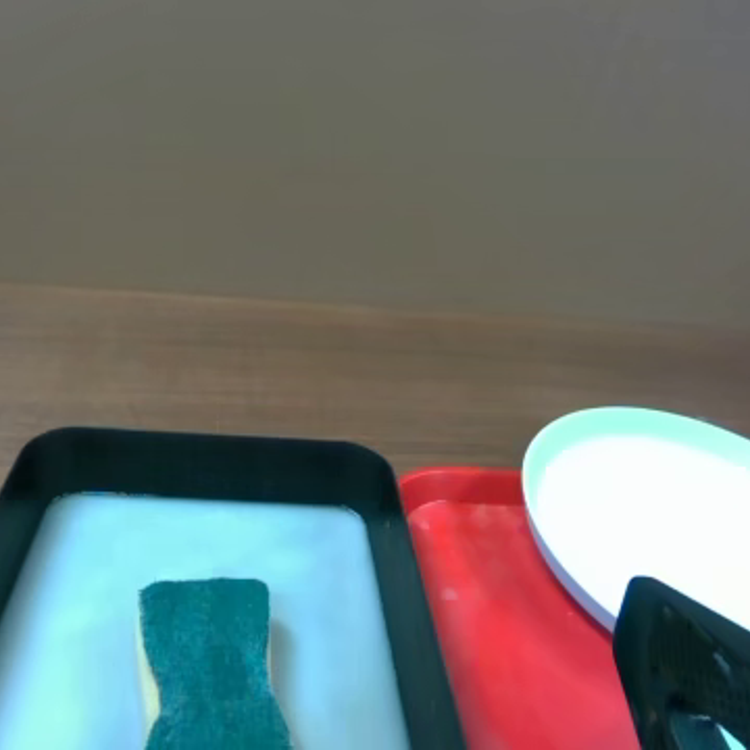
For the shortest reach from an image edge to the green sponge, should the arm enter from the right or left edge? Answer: left
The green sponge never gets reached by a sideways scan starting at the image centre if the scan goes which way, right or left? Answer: right
